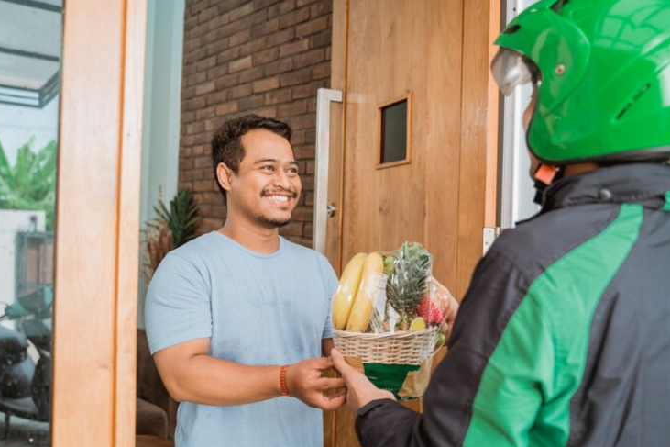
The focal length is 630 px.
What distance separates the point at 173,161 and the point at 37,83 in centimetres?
422

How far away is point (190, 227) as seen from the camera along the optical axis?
4817 mm

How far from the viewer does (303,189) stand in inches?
151

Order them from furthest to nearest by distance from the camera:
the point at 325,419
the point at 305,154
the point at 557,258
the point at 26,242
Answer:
1. the point at 305,154
2. the point at 325,419
3. the point at 26,242
4. the point at 557,258

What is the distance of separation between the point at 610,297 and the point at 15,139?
99cm

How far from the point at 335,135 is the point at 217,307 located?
1454 millimetres

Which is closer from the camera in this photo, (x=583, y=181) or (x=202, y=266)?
(x=583, y=181)

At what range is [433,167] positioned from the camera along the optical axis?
7.43 feet

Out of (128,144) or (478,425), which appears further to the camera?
(128,144)

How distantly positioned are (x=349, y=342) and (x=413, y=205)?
122cm

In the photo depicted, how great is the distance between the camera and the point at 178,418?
1.72 metres

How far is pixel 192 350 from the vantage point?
152 cm

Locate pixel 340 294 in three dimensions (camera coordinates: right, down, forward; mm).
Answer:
(11, 144, 1277)

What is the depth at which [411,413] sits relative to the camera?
1019 mm

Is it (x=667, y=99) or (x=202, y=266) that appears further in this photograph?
(x=202, y=266)

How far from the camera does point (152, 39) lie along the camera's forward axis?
5337mm

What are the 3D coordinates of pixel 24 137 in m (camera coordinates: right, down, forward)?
(-0.55, -0.15, 1.11)

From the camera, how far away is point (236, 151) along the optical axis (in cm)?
195

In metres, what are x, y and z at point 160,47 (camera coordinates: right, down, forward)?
(-1.48, -1.49, 5.35)

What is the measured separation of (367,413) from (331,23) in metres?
3.09

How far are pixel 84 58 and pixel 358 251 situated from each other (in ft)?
5.79

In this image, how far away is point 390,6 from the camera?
101 inches

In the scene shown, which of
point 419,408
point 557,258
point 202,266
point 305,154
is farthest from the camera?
point 305,154
